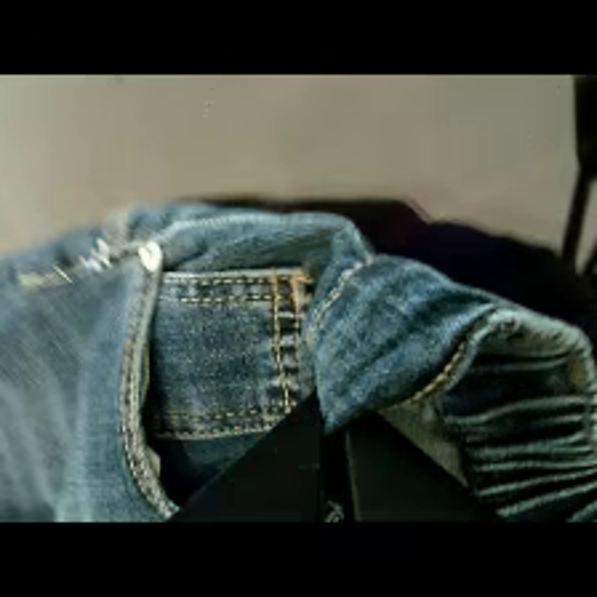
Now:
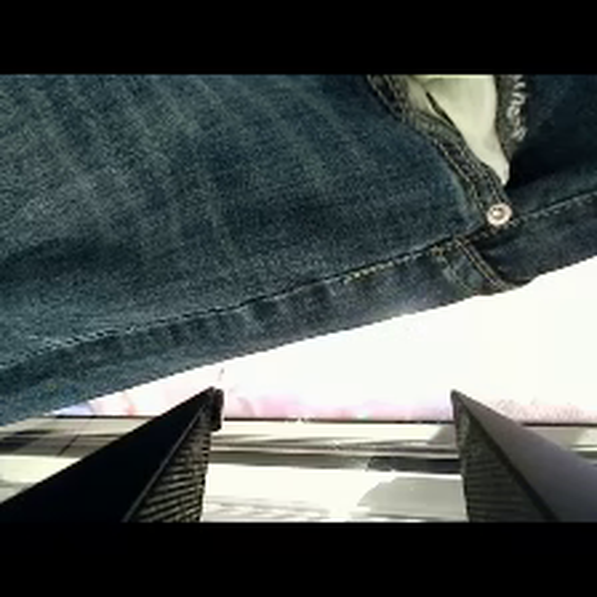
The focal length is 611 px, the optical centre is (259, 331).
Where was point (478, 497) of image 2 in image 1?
on the gripper
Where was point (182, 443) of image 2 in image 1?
on the gripper
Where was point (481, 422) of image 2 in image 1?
on the gripper
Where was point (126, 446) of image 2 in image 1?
on the gripper
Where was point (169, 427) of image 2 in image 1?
on the gripper
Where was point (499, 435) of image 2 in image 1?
on the gripper
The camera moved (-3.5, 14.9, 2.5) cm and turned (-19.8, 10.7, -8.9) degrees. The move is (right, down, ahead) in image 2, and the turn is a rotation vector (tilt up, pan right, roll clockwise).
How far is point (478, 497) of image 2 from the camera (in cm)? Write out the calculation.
Same point in image 1: it moves with the camera, so can't triangulate
Estimated depth ≈ 14.0 cm
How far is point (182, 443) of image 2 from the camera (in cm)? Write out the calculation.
Same point in image 1: it moves with the camera, so can't triangulate
Estimated depth ≈ 13.9 cm
